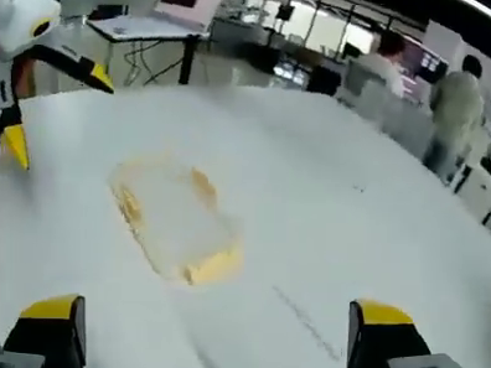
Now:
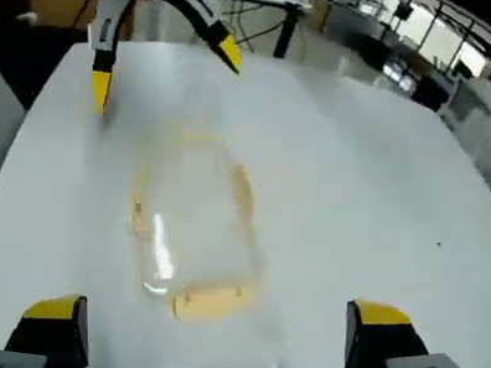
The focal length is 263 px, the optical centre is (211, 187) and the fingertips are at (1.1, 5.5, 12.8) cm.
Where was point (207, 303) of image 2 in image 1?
[210, 266]
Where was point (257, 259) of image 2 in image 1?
[232, 230]
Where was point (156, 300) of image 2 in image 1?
[173, 277]
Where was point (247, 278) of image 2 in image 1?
[232, 246]
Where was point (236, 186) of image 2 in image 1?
[196, 186]
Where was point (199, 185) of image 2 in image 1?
[167, 191]
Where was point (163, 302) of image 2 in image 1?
[176, 276]
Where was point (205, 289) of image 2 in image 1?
[205, 260]
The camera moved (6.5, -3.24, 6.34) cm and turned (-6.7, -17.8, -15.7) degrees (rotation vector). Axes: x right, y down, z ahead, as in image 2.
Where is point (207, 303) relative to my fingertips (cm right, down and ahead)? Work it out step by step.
Match in image 1: (210, 266)
Lens distortion: small
Without the rotation = (210, 266) rotated by (6.7, 17.8, 15.7) degrees = (274, 244)
Shift in x = 274 - 207 = 67 px
Pixels from centre = 274 - 211 = 63 px
Depth = (focal length * move right - pixels from centre * move ahead) / shift = (263 * 6.5 - 63 * 6.34) / 67 = (1709.5 - 399.42) / 67 = 1310.08 / 67 = 19.6 cm
Right of the camera ≈ -0.3 cm
Down from the camera ≈ 9.2 cm
From the fingertips = (right, down, depth) - fingertips = (-0.3, 9.2, 19.6) - (1.1, 5.5, 12.8) = (-1.4, 3.7, 6.8) cm
Is that point where the fingertips would close? no
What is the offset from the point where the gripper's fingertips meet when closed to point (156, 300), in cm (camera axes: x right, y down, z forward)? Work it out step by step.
Match in image 1: (173, 277)
Lens distortion: significant, but it mostly cancels in the depth
Without the rotation = (173, 277) rotated by (6.7, 17.8, 15.7) degrees = (236, 241)
Shift in x = 236 - 156 = 80 px
Pixels from centre = 236 - 211 = 25 px
Depth = (focal length * move right - pixels from centre * move ahead) / shift = (263 * 6.5 - 25 * 6.34) / 80 = (1709.5 - 158.5) / 80 = 1551 / 80 = 19.4 cm
Right of the camera ≈ -4.4 cm
Down from the camera ≈ 9.0 cm
From the fingertips = (right, down, depth) - fingertips = (-4.4, 9.0, 19.4) - (1.1, 5.5, 12.8) = (-5.5, 3.5, 6.6) cm
Is that point where the fingertips would close? no
